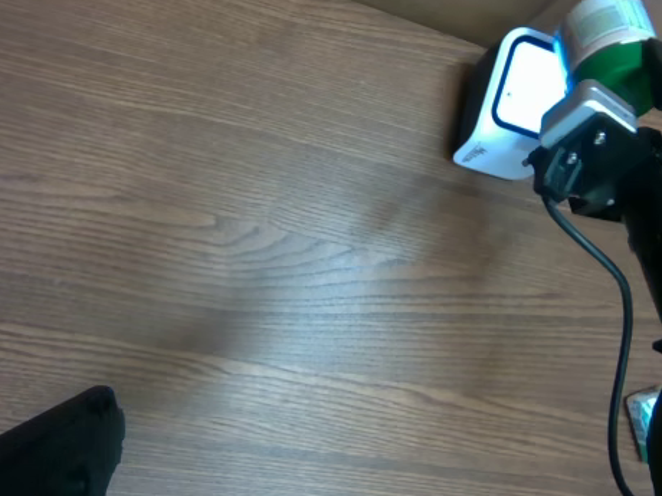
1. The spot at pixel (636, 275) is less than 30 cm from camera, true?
no
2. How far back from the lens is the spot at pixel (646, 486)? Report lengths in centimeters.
About 50.0 cm.
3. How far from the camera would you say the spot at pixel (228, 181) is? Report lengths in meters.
About 0.440 m from the camera.
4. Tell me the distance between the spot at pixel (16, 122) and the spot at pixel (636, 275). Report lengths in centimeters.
It's about 65.5 cm.
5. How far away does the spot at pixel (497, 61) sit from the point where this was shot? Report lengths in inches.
16.8 in.
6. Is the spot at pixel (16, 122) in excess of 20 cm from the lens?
yes
